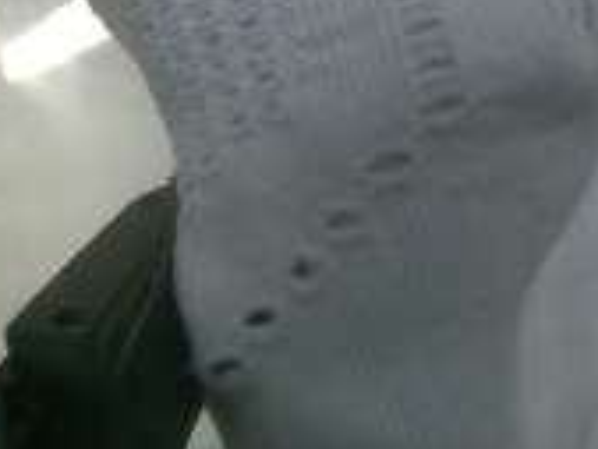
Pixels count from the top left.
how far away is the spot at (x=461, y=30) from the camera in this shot 0.066 meters
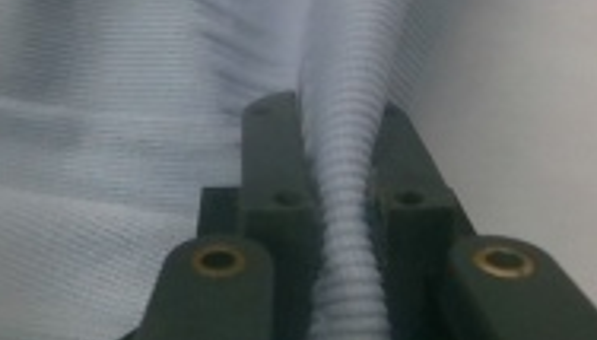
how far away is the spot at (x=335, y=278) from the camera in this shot 0.079 meters
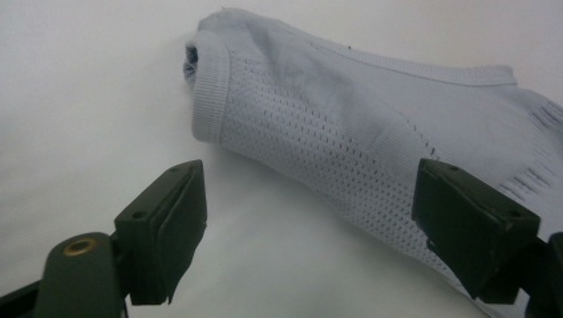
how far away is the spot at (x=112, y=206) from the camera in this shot 0.156 meters
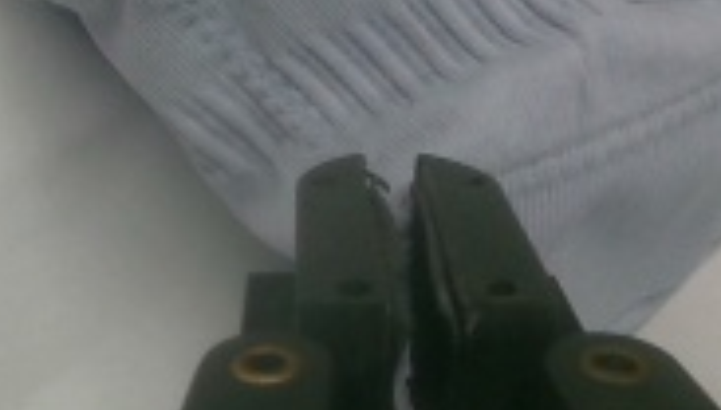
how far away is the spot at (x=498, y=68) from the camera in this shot 0.138 meters
